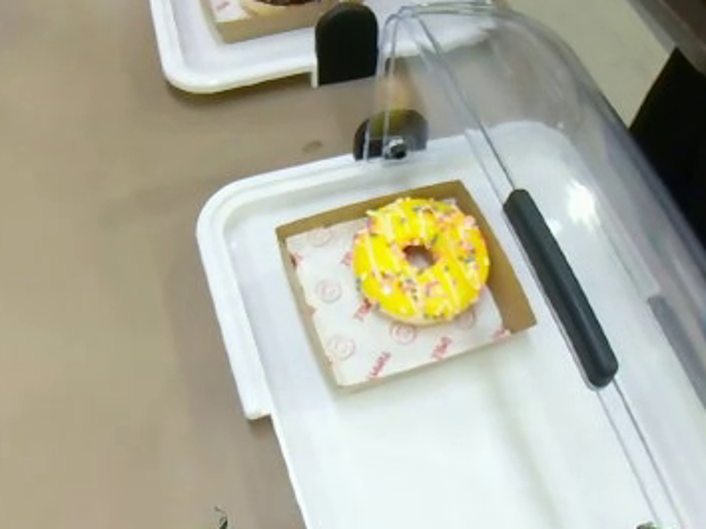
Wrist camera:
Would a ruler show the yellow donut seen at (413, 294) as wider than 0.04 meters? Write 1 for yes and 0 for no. 1
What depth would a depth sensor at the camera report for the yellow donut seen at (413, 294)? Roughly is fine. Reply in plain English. Estimated at 0.48 meters.
